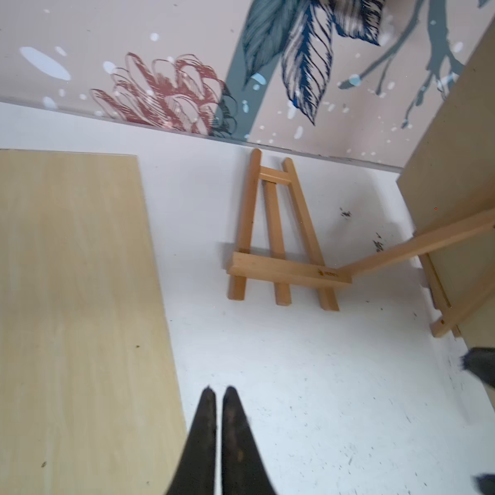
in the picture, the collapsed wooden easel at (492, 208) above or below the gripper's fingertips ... above
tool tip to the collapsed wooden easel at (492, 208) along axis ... 26.3 cm
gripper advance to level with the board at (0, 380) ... 10.9 cm
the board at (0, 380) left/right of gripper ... left
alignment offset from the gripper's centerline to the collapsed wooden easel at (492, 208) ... right by 34.2 cm and down by 3.3 cm
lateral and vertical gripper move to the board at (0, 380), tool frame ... left by 19.5 cm and down by 12.9 cm
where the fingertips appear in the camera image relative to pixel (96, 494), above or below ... above
